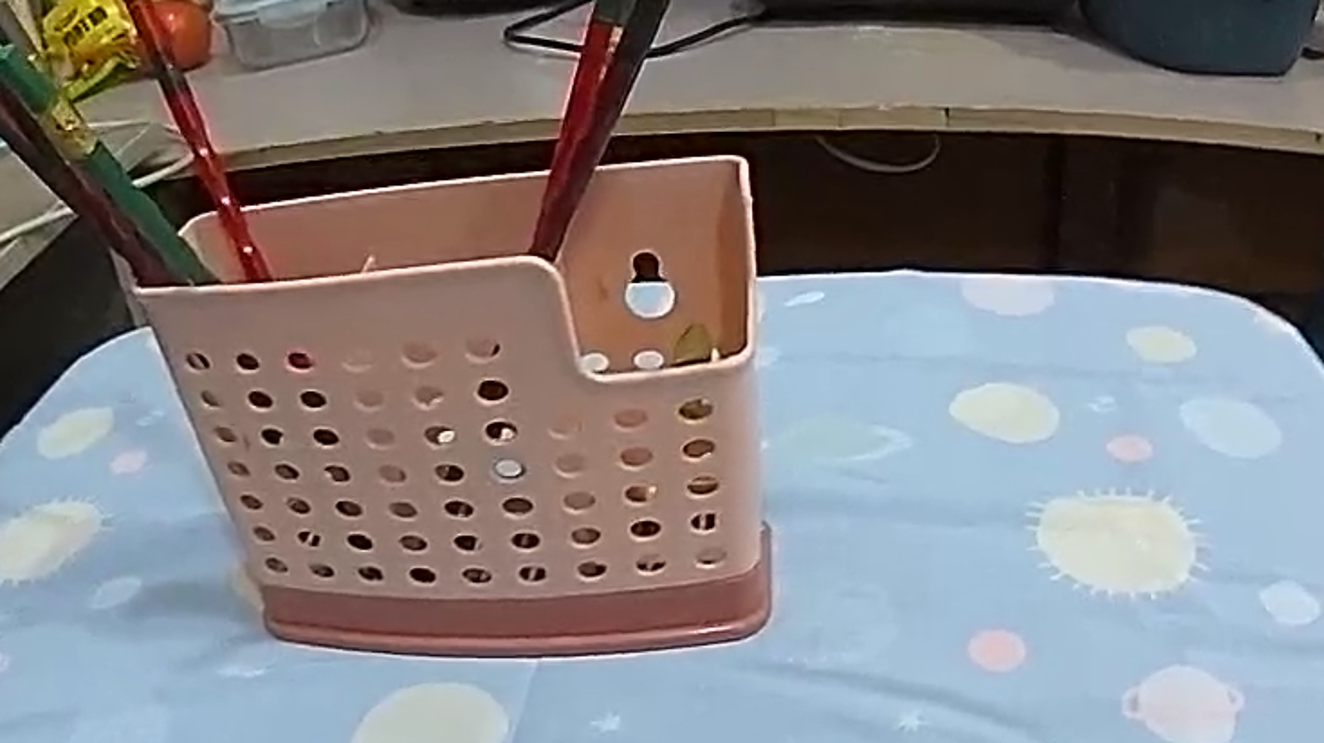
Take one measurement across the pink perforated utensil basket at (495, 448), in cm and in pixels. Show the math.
Physical size: about 16.0 cm
Edges: (437, 183), (476, 655)
Size in pixels = sqrt((476 - 437)^2 + (655 - 183)^2) = 474 px
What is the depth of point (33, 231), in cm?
62.4
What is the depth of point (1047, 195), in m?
0.81
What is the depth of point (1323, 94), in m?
0.68
